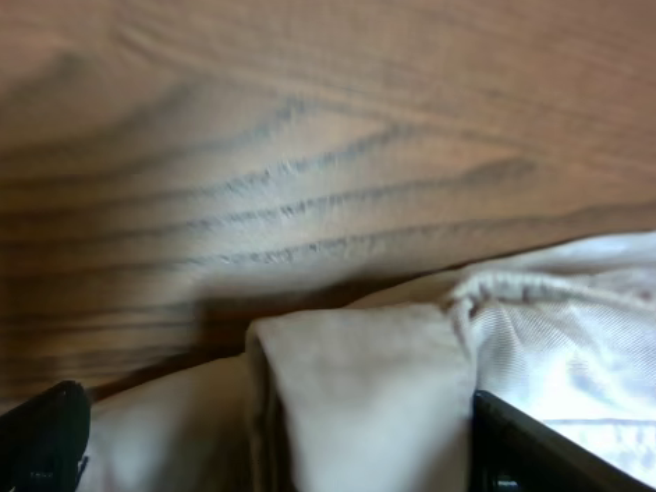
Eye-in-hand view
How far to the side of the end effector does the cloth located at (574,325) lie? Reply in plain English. It comes to 95 mm to the right.
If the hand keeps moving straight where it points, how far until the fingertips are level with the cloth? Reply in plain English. 46 mm or so.
